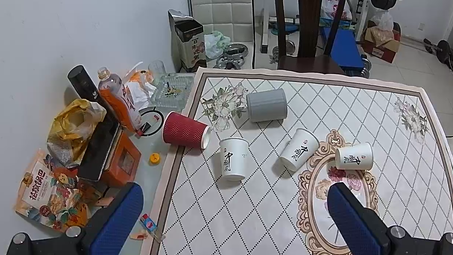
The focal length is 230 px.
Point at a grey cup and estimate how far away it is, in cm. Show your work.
Pixel: (265, 105)
Edges: (247, 108), (287, 102)
Span in pixels = √((287 − 247)² + (108 − 102)²) = 40 px
True span ≈ 10.7 cm
Distance from the camera = focal length × true span / span in pixels = 230 × 10.7 / 40 = 61.5 cm
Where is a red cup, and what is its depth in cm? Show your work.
Pixel: (182, 129)
Edges: (183, 145), (189, 118)
Span in pixels = √((189 − 183)² + (145 − 118)²) = 28 px
True span ≈ 7.2 cm
Distance from the camera = focal length × true span / span in pixels = 230 × 7.2 / 28 = 59.1 cm
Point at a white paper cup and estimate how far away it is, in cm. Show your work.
Pixel: (304, 143)
Edges: (283, 164), (312, 133)
Span in pixels = √((312 − 283)² + (164 − 133)²) = 42 px
True span ≈ 10.1 cm
Distance from the camera = focal length × true span / span in pixels = 230 × 10.1 / 42 = 55.3 cm
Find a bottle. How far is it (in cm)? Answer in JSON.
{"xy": [113, 90], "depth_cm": 52.0}
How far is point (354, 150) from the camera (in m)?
0.493
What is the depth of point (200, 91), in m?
0.738
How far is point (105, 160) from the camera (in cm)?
44.8
